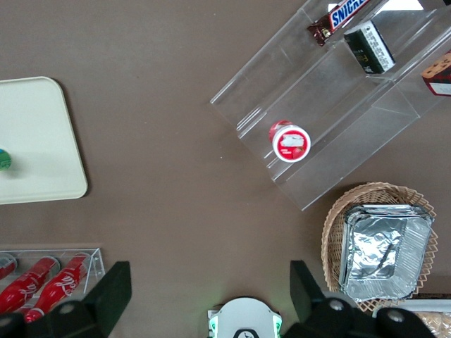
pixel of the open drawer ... open drawer not found
